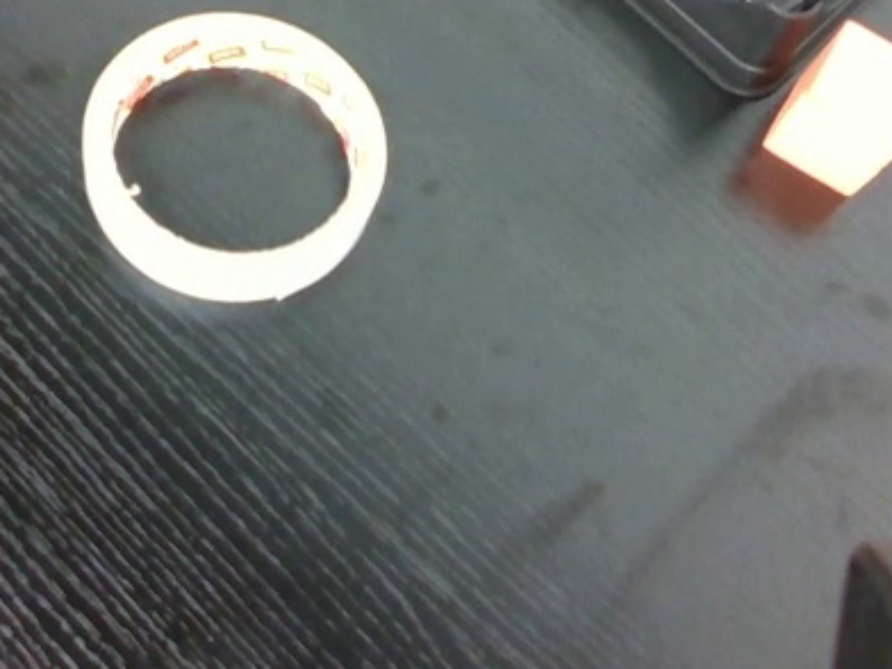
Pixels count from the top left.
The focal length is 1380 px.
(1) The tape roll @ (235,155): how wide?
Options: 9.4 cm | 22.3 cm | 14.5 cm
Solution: 9.4 cm
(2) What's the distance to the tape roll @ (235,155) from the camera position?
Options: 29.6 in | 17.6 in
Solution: 17.6 in
